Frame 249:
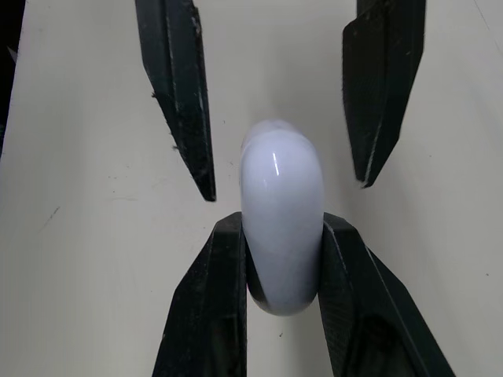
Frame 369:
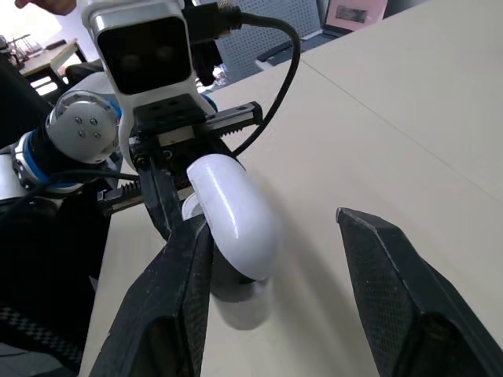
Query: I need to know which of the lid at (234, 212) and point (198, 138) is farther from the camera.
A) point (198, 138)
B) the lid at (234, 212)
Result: A)
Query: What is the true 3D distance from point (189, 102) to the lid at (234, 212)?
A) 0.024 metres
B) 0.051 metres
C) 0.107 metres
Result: C)
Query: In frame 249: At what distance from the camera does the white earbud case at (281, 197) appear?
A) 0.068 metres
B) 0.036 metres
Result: A)
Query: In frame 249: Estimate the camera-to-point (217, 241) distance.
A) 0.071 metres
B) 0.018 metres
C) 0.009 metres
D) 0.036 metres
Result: A)
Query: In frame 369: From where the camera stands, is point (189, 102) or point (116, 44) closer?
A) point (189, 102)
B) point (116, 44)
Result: B)
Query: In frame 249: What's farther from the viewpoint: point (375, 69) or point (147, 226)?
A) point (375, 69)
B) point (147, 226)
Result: B)
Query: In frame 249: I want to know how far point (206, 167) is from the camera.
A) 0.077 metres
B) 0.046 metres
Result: A)
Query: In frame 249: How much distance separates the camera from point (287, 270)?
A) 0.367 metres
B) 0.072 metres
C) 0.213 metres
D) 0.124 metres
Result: B)
